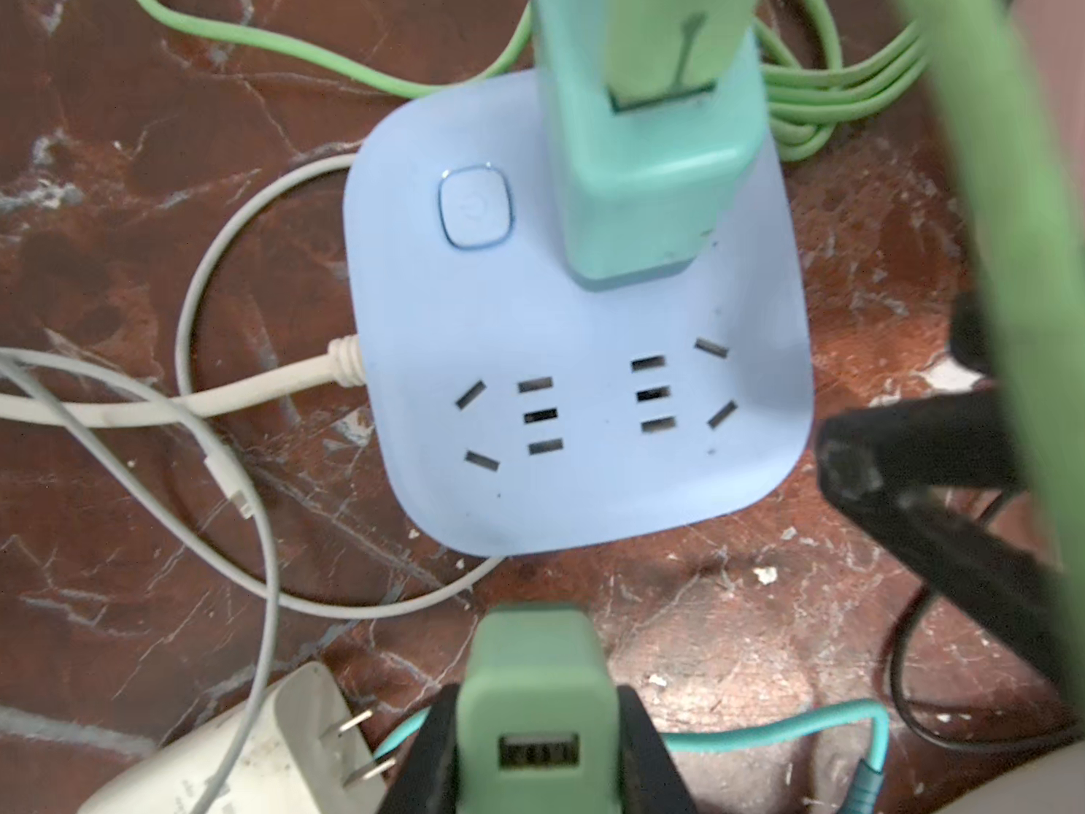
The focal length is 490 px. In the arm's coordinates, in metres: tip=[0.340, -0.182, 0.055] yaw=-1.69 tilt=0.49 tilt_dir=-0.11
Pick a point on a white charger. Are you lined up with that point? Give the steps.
White charger: at (292, 813)
Going straight down, the gripper lands at: (540, 719)
Gap right in the picture ≈ -0.058 m
Gap up in the picture ≈ -0.031 m
Picture right, in the arm's axes = (cos(yaw), sin(yaw)) = (cos(-1.69), sin(-1.69)) = (-0.119, -0.993)
Picture up, in the arm's axes = (-sin(yaw), cos(yaw)) = (0.993, -0.119)
Move = gap right * picture right + gap up * picture up = -0.058 * (-0.119, -0.993) + (-0.031) * (0.993, -0.119) = (-0.024, 0.061) m
New position = tip + move = (0.340, -0.182) + (-0.024, 0.061) = (0.316, -0.121) m
Distance to move = sqrt((-0.024)^2 + 0.061^2) = 0.066 m
Lined up (within 0.02 m)? 0.066 >= 0.02, so no
